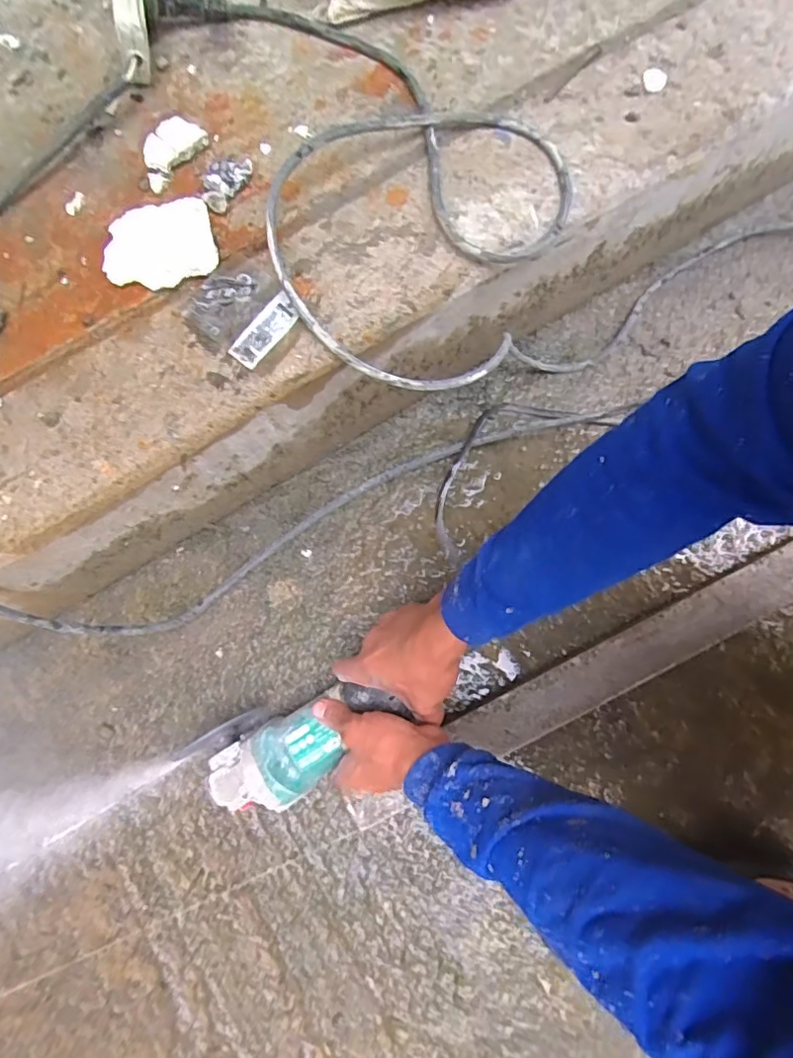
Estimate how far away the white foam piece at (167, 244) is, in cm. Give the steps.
Edge pixels: (103, 251), (218, 251)
Physical size ≈ 9.3 cm
Size in pixels = 218 - 103 = 115 px
Focal length ≈ 550 px
Distance = focal length * physical size / size in pixels = 550 * 9.3 / 115 = 44.5 cm
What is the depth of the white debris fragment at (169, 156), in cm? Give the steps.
Edge pixels: (149, 186), (205, 130)
Physical size ≈ 6.7 cm
Size in pixels = sqrt((205 - 149)^2 + (186 - 130)^2) = 79 px
Distance = focal length * physical size / size in pixels = 550 * 6.7 / 79 = 46.6 cm
